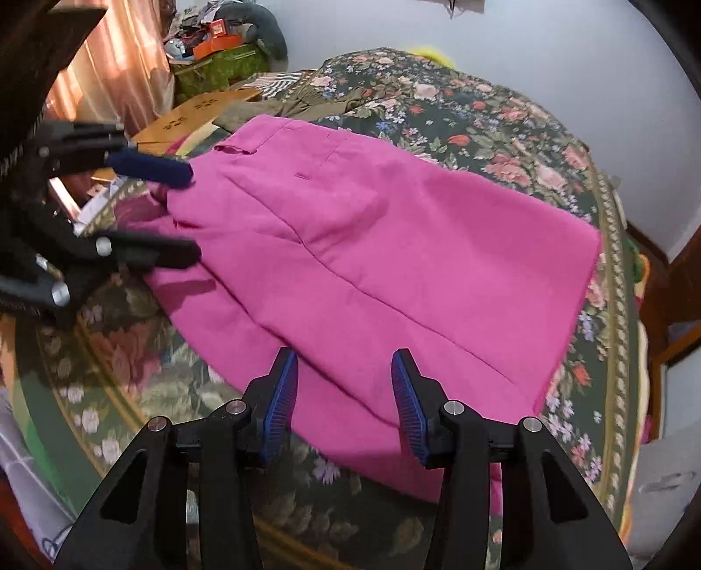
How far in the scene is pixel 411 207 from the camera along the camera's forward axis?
18.0cm

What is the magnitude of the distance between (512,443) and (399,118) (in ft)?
1.207

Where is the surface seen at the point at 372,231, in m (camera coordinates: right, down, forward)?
(0.019, -0.038, 0.168)

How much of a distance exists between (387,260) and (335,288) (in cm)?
3.8

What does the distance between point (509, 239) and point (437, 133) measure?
211mm

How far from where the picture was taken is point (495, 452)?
2.38 inches

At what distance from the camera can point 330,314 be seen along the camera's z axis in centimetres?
13.0

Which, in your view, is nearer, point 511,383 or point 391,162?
point 511,383

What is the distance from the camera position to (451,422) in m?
0.068

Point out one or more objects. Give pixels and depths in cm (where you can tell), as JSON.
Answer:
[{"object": "curtain", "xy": [123, 66]}, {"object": "pants", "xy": [386, 263], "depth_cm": 15.5}]

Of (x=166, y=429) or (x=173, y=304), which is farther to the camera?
(x=173, y=304)

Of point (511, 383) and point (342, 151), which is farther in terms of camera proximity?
point (342, 151)

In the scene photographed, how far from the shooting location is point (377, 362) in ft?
0.391

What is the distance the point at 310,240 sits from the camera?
0.155 meters

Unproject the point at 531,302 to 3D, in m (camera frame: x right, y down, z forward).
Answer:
(0.123, 0.007, 0.145)

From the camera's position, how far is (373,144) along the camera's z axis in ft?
0.673

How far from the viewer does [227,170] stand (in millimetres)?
174

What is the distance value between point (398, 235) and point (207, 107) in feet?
2.664
